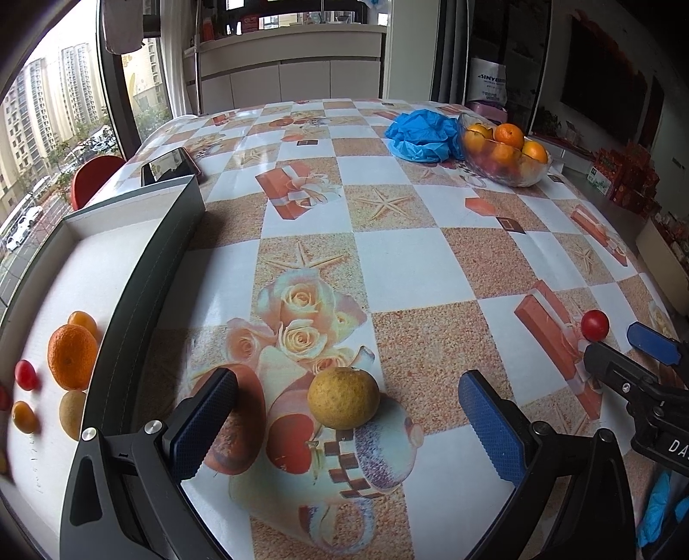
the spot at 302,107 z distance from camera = 0.431 m
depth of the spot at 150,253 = 0.121 m
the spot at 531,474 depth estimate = 0.043 m
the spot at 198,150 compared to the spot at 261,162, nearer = the spot at 261,162
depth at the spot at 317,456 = 0.093 m
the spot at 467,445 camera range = 0.094 m
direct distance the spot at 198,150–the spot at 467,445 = 0.441 m
